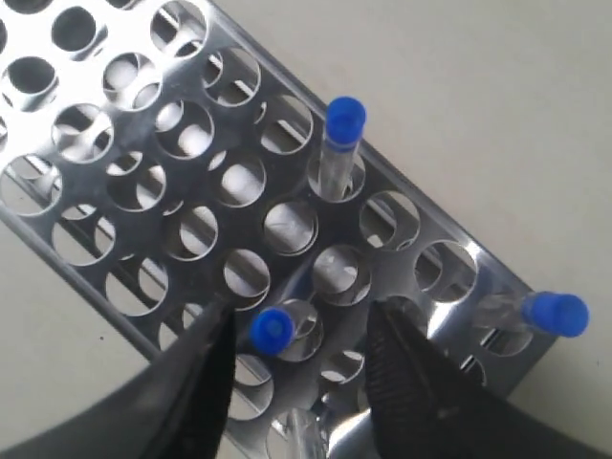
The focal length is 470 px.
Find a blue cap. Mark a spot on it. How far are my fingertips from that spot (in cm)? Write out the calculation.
Where the fingertips would meet: pixel (302, 335), depth ≈ 12.0 cm
Blue cap: pixel (557, 313), depth ≈ 12.9 cm
Ahead = object depth − fingertip depth = 12.9 − 12.0 = 0.9 cm
Right of the fingertips ≈ 6.9 cm
Down from the fingertips ≈ -0.4 cm
Straight-line distance = √(ahead² + right² + down²) = √(0.9² + 6.9² + (-0.4)²) = 7.0 cm
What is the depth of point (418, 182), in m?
0.26
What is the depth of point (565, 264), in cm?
25.6
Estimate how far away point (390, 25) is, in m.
0.27
